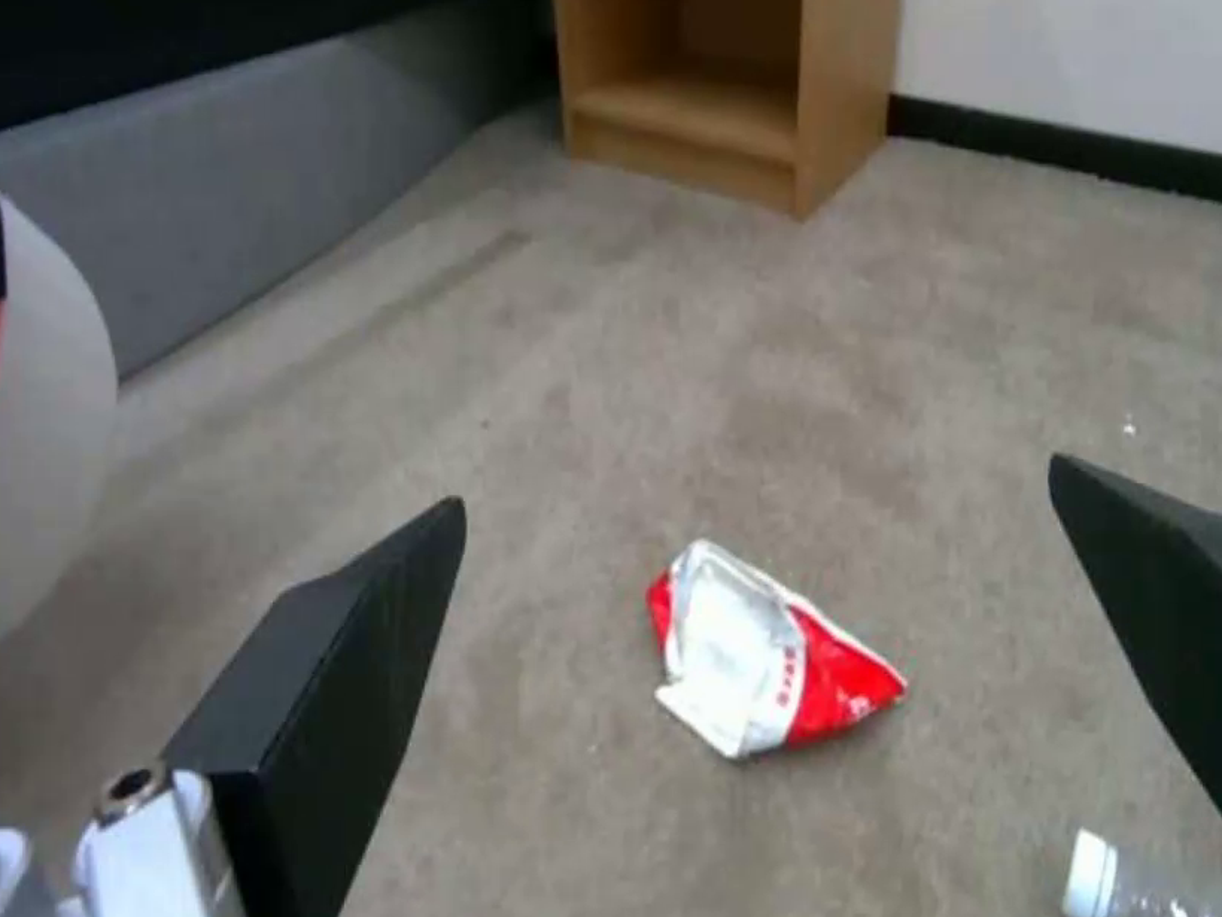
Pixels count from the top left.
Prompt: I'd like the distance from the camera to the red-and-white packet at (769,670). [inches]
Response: Close to 16.7in.

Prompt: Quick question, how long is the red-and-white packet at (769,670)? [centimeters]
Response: 13.6cm.

